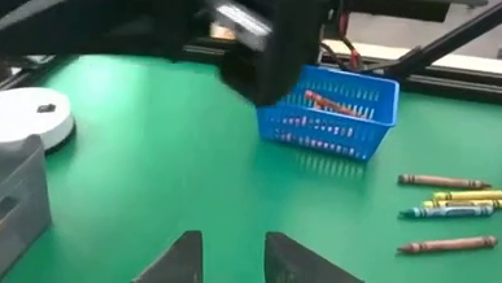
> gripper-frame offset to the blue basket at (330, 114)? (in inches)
Right by 5.0 inches / down by 1.3 inches / forward by 13.4 inches.
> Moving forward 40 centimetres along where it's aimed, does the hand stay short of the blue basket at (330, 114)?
No.
